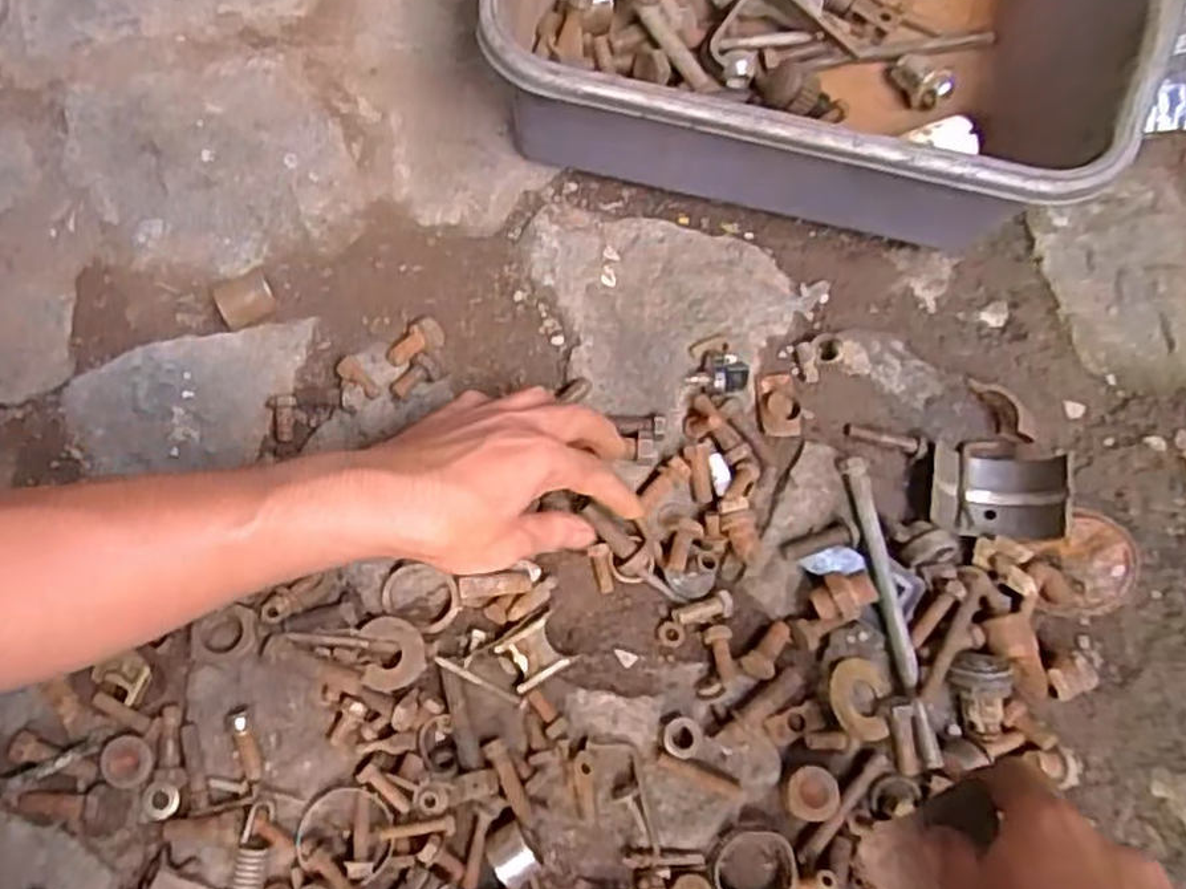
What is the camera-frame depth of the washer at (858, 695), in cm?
44.9
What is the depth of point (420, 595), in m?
0.462
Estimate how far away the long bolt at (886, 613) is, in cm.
46.1
